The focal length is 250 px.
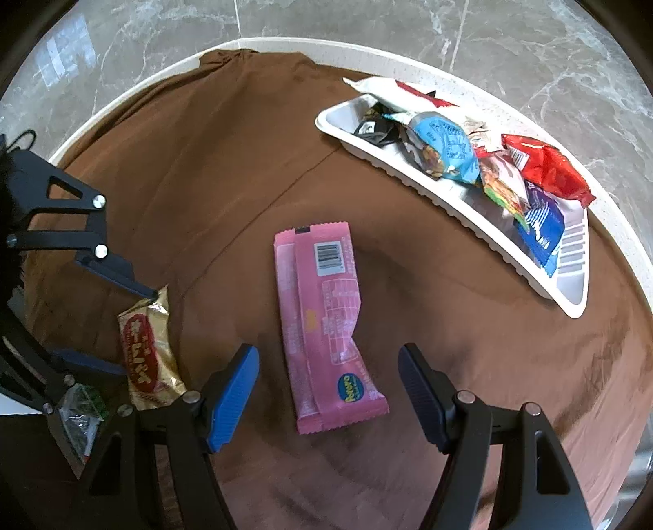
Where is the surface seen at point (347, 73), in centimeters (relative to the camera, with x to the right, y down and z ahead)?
(2.9, -31.0, 27.8)

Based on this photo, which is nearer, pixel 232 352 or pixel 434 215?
pixel 232 352

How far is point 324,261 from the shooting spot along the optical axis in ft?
0.456

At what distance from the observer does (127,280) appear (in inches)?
4.59

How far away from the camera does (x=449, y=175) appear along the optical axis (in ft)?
0.579

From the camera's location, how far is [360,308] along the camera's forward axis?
0.474ft

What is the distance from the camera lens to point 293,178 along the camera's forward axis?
0.188m

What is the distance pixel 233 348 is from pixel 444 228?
0.545ft

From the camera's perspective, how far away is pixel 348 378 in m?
0.119

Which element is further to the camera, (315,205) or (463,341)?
(315,205)

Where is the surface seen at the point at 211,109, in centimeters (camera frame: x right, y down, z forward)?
(-15.4, -22.4, 24.4)

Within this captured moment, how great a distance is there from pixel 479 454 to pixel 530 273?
136 millimetres

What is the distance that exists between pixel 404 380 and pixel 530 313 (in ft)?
0.423

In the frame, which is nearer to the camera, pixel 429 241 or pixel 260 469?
pixel 260 469

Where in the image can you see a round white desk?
[482, 87]

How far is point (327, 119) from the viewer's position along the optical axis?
18.2 centimetres

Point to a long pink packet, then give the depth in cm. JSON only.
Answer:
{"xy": [322, 321], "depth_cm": 12.7}

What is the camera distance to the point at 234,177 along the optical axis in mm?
190

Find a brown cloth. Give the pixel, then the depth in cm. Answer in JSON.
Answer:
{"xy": [253, 171], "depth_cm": 19.2}

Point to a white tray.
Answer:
(571,294)

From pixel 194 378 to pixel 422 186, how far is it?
0.192 meters
